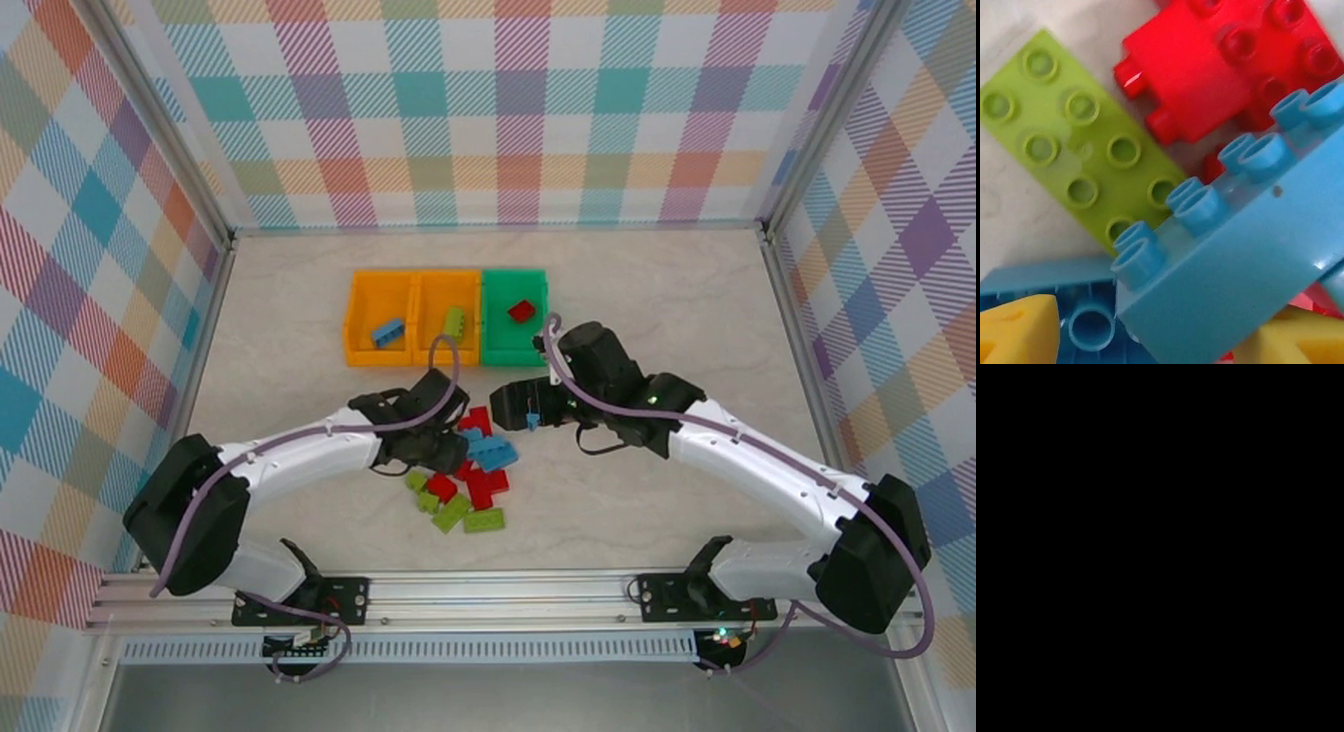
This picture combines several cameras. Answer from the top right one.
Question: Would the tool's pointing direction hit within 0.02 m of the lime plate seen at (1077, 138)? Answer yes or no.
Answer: no

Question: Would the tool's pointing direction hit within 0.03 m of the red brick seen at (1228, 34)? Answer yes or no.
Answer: no

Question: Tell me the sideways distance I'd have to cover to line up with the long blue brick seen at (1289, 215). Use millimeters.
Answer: Roughly 25 mm to the right.

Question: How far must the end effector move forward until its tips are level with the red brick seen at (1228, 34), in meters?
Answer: Close to 0.043 m.

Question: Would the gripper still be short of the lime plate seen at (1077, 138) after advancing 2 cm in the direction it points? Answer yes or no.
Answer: yes

